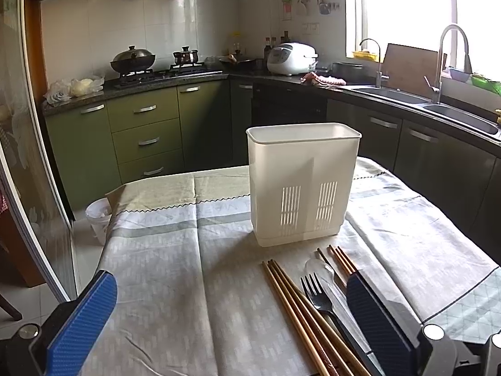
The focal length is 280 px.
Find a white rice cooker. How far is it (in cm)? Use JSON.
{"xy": [291, 58], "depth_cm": 151.6}
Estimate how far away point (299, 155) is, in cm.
31.7
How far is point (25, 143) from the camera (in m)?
0.93
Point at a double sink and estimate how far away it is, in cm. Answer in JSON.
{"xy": [458, 115], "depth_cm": 93.7}
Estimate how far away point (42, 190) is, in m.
1.07
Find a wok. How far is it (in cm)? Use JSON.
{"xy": [133, 59], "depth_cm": 157.1}
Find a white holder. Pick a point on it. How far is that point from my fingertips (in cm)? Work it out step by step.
Where the fingertips would meet: at (230, 269), depth ≈ 13.1 cm
White holder: at (302, 181), depth ≈ 33.7 cm
Forward = object depth - fingertip depth = 33.7 - 13.1 = 20.6 cm
Right of the fingertips ≈ 9.0 cm
Down from the fingertips ≈ -5.4 cm
Total distance = sqrt(forward^2 + right^2 + down^2) = sqrt(20.6^2 + 9.0^2 + (-5.4)^2) = 23.1 cm
